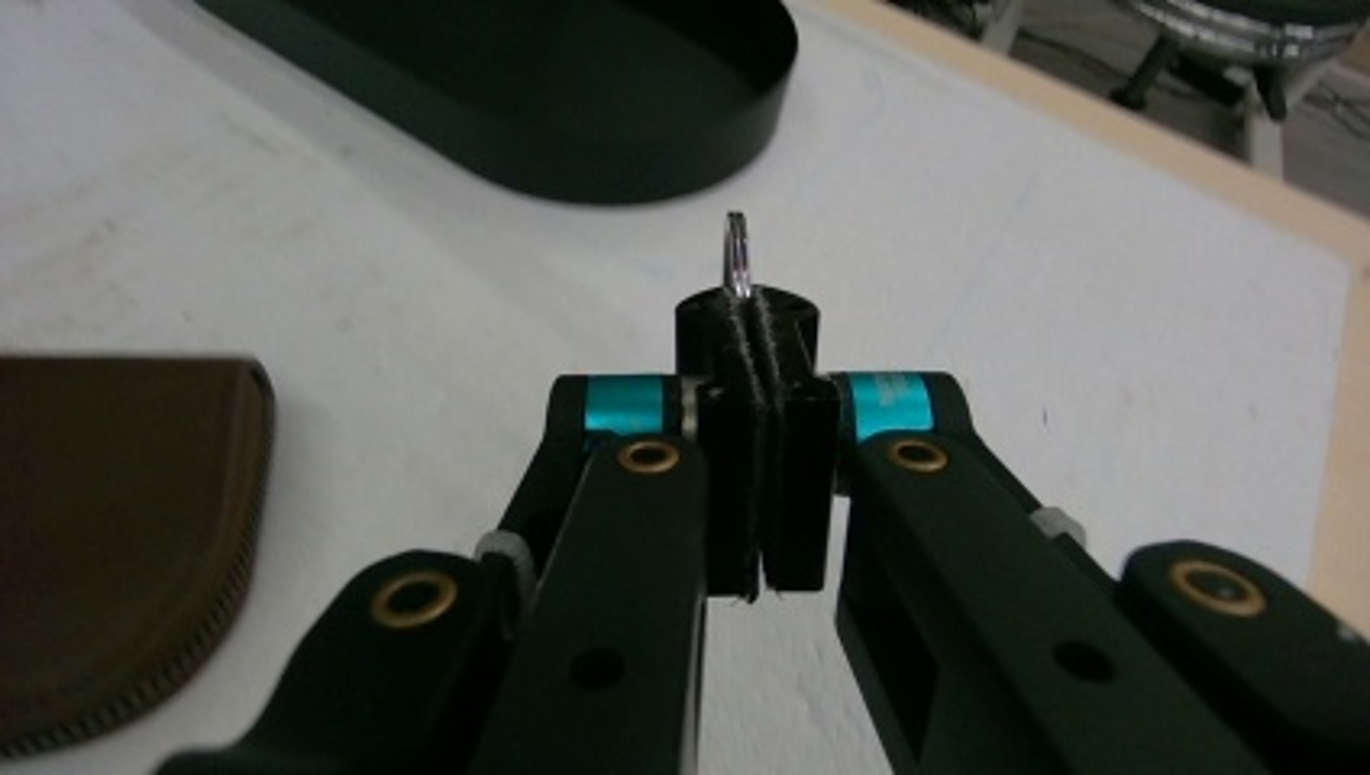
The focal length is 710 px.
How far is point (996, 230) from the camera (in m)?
0.271
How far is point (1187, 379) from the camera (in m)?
0.236
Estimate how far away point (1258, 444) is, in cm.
22.1
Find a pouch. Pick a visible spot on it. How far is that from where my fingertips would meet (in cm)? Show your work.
Where the fingertips would meet: pixel (739, 427), depth ≈ 11.2 cm
Pouch: pixel (124, 547), depth ≈ 14.2 cm
Forward = object depth - fingertip depth = 14.2 - 11.2 = 3.0 cm
Right of the fingertips ≈ -12.3 cm
Down from the fingertips ≈ 2.6 cm
Total distance = √(forward² + right² + down²) = √(3.0² + (-12.3)² + 2.6²) = 12.9 cm
